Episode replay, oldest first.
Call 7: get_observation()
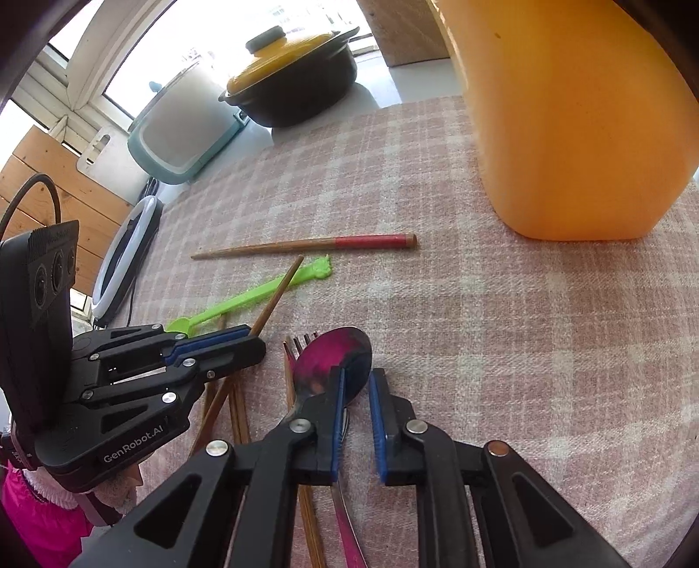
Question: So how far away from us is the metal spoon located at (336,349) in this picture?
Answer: Approximately 11.9 cm.

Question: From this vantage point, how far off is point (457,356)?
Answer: Looks like 11.6 cm.

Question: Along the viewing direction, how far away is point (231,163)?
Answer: That's 29.1 cm.

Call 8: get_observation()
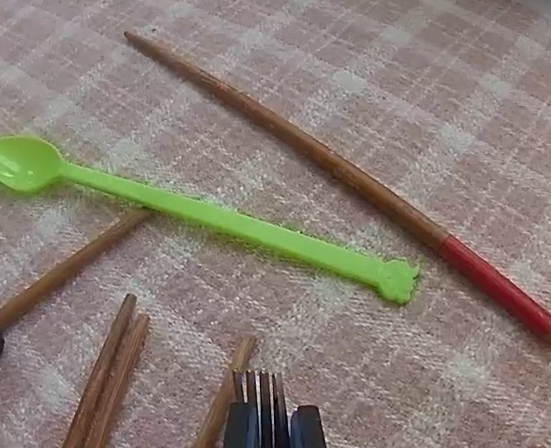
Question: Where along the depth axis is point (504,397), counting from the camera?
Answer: About 13.3 cm from the camera.

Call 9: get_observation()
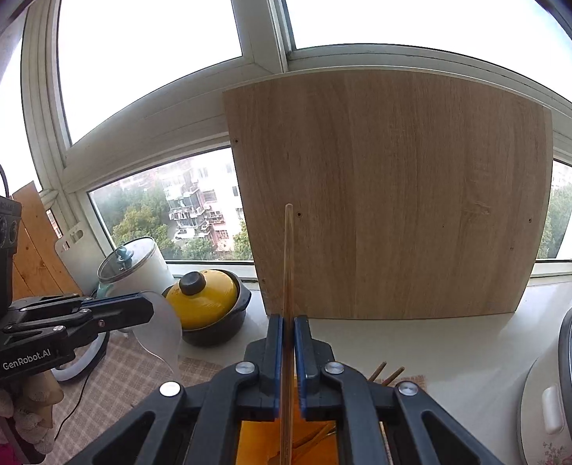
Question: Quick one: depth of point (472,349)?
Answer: Maybe 29.1 cm.

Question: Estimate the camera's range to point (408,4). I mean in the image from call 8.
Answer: That's 22.7 cm.

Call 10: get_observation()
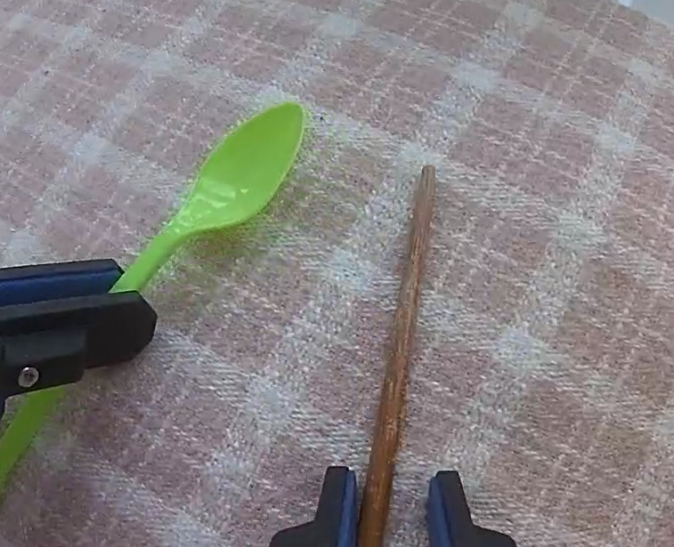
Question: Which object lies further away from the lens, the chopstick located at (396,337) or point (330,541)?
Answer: The chopstick located at (396,337) is the farther one.

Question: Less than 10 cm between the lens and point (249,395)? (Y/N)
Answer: N

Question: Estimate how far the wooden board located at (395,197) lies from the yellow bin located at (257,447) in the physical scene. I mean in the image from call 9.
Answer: It comes to 37.5 cm.

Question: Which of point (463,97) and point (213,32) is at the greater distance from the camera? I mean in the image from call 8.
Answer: That would be point (213,32).

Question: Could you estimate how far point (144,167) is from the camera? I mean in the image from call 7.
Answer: 26.5 cm or so.

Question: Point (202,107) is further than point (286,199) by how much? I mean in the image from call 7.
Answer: I'd say 6.1 cm.

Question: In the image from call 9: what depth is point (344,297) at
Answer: I'd say 40.3 cm.

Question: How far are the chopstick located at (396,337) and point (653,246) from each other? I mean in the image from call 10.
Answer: Around 7.9 cm, point to point.

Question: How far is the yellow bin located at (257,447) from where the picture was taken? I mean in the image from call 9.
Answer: 19.8 cm from the camera.

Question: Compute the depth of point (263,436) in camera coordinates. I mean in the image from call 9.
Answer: It's 21.3 cm away.

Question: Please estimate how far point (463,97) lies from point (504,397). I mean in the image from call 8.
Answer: roughly 11.9 cm

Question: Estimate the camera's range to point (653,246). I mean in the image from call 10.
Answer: Close to 13.8 cm.

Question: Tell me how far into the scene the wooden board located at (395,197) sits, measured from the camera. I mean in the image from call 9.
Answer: The camera is 31.4 cm from the wooden board located at (395,197).

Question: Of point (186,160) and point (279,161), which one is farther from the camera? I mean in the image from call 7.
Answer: Point (186,160), it's more distant.

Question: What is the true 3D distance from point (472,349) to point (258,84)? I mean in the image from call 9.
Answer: Roughly 54.8 cm in a straight line.

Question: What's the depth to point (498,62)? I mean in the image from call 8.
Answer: About 20.3 cm from the camera.

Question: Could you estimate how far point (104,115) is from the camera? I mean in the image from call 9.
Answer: Estimated at 40.9 cm.

